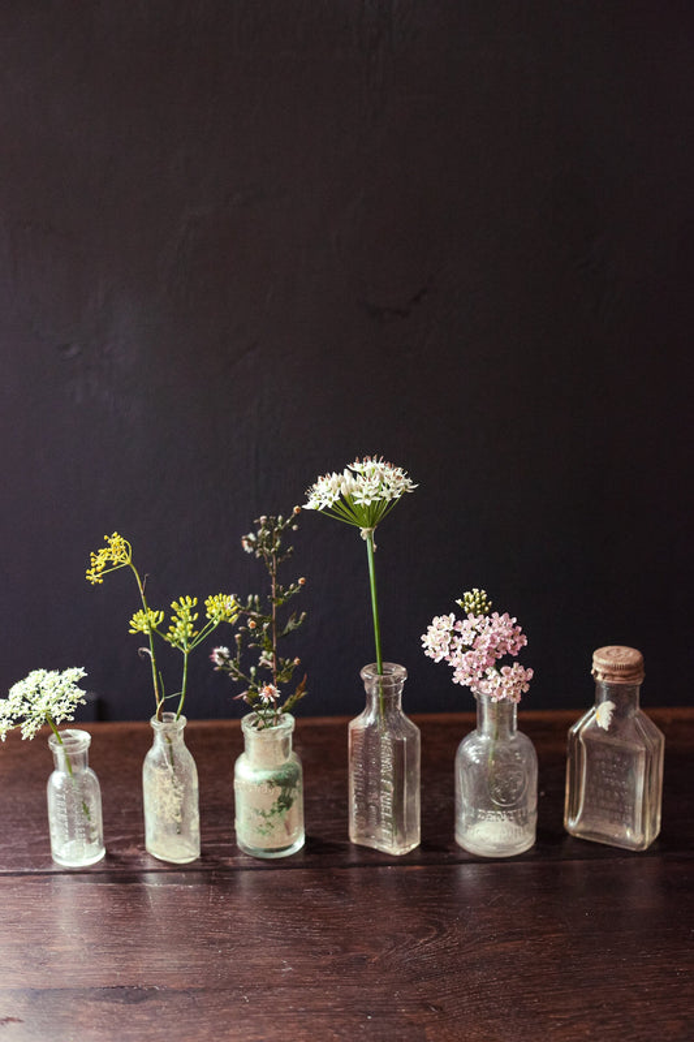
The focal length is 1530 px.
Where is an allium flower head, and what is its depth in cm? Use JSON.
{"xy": [360, 492], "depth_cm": 78.5}
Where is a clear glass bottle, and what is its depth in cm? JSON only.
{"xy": [616, 760], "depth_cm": 81.1}
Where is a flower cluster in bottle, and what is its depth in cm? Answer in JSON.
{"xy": [264, 627], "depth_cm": 81.5}
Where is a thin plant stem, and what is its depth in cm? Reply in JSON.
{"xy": [375, 615], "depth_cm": 79.4}
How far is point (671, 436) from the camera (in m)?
0.97
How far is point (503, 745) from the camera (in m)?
0.81
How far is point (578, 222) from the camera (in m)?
0.95
